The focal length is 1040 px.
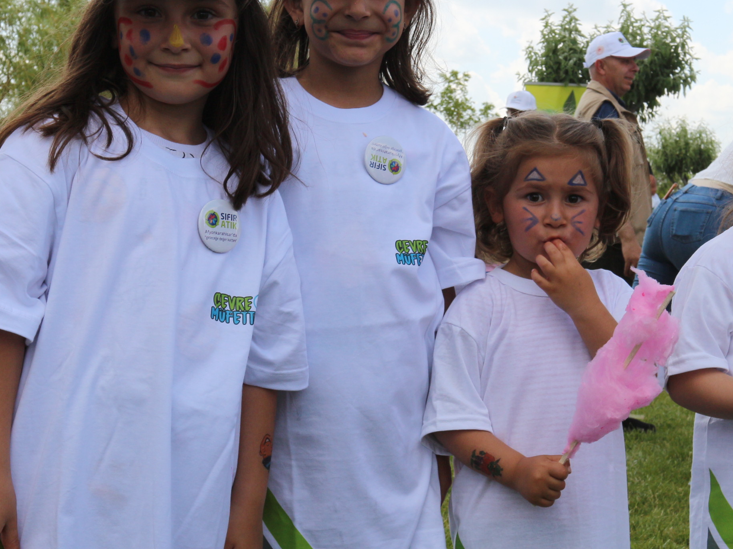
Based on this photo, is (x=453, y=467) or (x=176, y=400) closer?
(x=176, y=400)

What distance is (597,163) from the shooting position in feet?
6.89

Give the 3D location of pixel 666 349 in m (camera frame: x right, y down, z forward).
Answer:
(0.53, 0.13, 1.80)

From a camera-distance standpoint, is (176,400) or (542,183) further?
(542,183)

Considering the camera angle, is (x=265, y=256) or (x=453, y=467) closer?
(x=265, y=256)

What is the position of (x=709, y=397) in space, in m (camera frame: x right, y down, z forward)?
(0.65, 0.23, 1.93)

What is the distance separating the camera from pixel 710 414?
197 centimetres

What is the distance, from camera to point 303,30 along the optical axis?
2177mm

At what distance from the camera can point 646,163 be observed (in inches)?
237

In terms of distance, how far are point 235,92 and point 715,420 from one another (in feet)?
3.69

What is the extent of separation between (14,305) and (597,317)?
3.33 ft

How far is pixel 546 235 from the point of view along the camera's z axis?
6.67ft

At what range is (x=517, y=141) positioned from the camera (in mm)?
2112

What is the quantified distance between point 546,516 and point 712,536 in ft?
1.16

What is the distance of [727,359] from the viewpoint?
1.99 m

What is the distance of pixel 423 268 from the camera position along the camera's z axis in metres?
2.03

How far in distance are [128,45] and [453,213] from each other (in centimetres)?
70

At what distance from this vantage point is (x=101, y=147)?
1733 millimetres

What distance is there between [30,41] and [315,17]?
24.2 m

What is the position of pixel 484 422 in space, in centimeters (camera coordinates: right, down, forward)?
(22, 28, 193)

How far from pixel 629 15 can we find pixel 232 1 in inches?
1280
